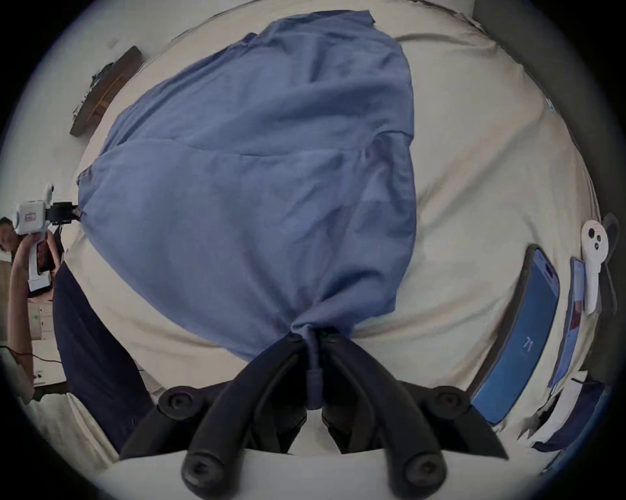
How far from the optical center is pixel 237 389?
5.1cm

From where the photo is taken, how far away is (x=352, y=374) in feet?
0.201
